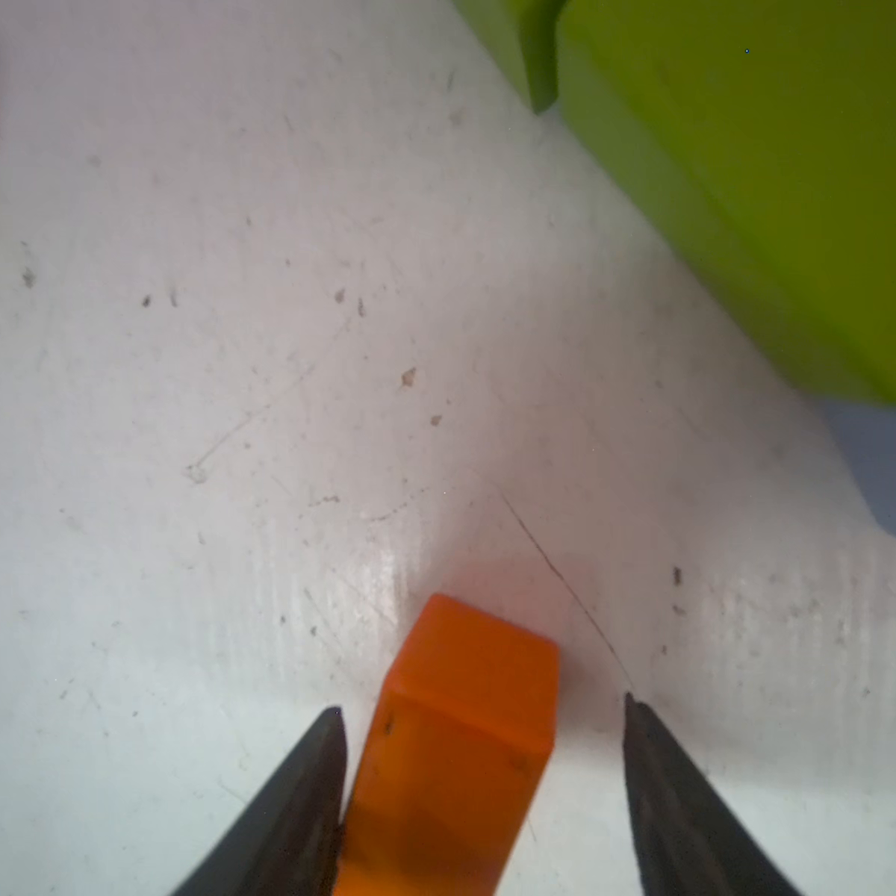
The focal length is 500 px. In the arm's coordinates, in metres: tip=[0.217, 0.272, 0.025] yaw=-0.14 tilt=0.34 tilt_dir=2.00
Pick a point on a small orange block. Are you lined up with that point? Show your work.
Small orange block: pixel (464, 745)
Where the gripper would land: (495, 734)
Error right in the picture ≈ -0.002 m
Error up in the picture ≈ 0.009 m (measured in the arm's xy plane; from this camera angle, the point appears below the landing spot)
Picture right, in the arm's axes = (cos(yaw), sin(yaw)) = (cos(-0.14), sin(-0.14)) = (0.990, -0.140)
Picture up, in the arm's axes = (-sin(yaw), cos(yaw)) = (0.140, 0.990)
Move = error right × picture right + error up × picture up = -0.002 × (0.990, -0.140) + 0.009 × (0.140, 0.990) = (-0.001, 0.009) m
Target = tip + move = (0.217, 0.272) + (-0.001, 0.009) = (0.216, 0.281) m
Distance to move = √((-0.001)² + 0.009²) = 0.009 m
Lined up (within 0.02 m)? 0.009 < 0.02, so yes
